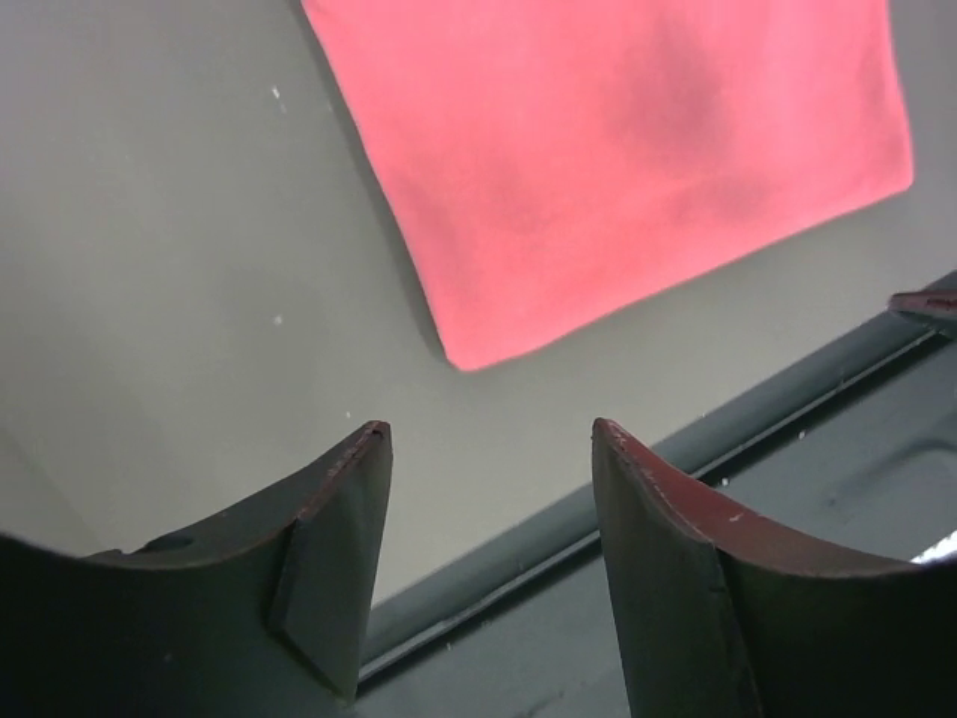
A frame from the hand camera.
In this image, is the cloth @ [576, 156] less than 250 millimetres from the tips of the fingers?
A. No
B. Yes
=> B. Yes
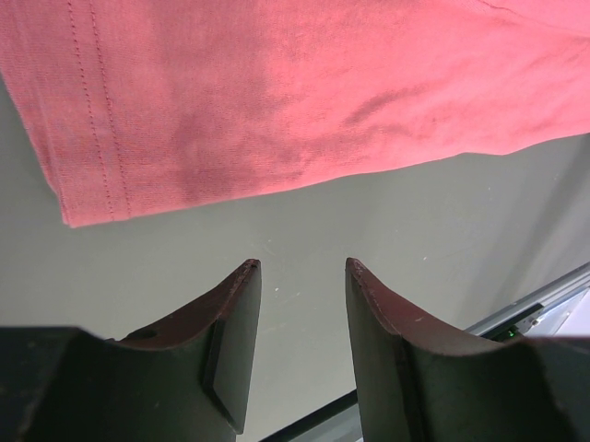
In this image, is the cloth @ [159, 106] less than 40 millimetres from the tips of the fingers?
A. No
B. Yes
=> A. No
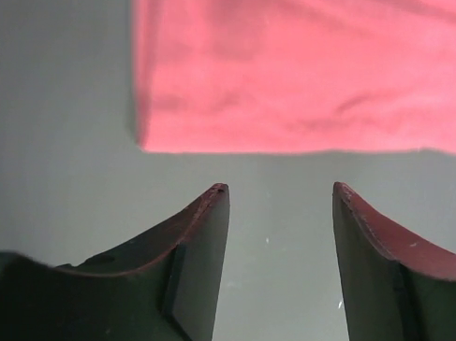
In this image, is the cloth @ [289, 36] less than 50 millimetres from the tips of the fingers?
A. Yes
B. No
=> B. No
